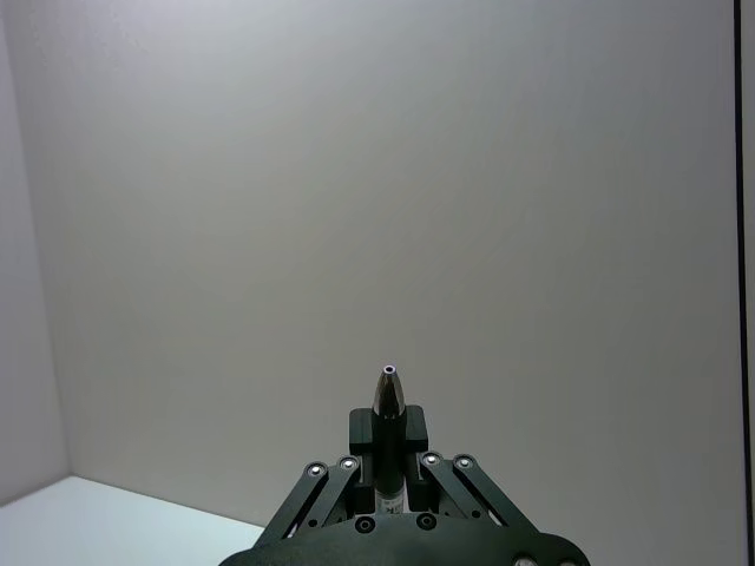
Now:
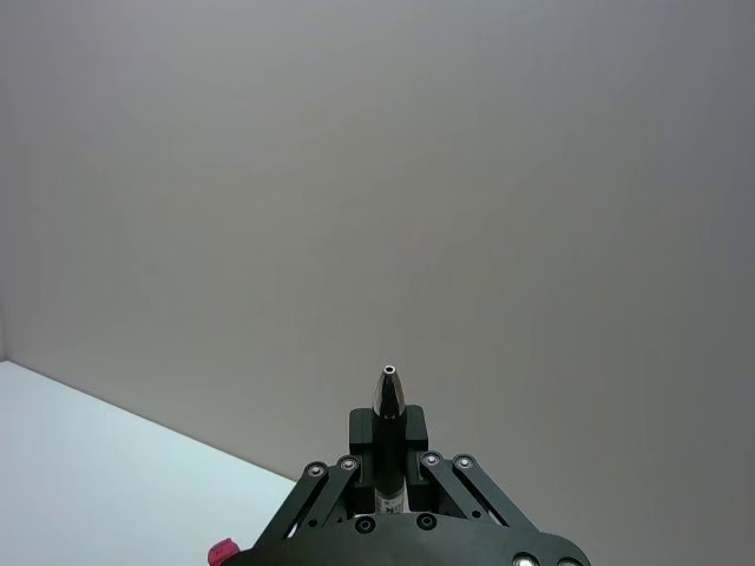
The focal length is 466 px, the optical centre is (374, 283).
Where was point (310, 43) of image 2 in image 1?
[292, 187]
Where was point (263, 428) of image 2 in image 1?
hidden
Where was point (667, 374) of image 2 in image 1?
[605, 404]
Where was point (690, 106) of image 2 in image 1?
[570, 201]
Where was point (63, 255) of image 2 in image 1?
[113, 375]
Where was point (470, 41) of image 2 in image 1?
[407, 174]
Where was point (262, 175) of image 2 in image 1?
[269, 289]
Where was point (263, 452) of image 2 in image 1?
hidden
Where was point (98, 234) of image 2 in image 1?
[141, 354]
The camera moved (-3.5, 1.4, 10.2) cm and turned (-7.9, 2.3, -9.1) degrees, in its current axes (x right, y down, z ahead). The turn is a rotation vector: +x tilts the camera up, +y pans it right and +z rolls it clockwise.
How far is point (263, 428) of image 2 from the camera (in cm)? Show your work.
Same point in image 1: hidden, so can't triangulate
Depth ≈ 51.0 cm
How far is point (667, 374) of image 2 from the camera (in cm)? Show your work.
Same point in image 1: (605, 404)
Lens distortion: small
With the camera's turn undone = (605, 404) rotated by (7.9, -2.3, 9.1) degrees = (560, 368)
Shift in x = 560 - 667 = -107 px
Pixels from centre = 560 - 374 = 186 px
Depth = (focal length × move right - pixels from centre × move ahead) / shift = (466 × (-3.5) - 186 × 10.2) / (-107) = (-1631 - 1897.2) / (-107) = -3528.2 / (-107) = 33.0 cm
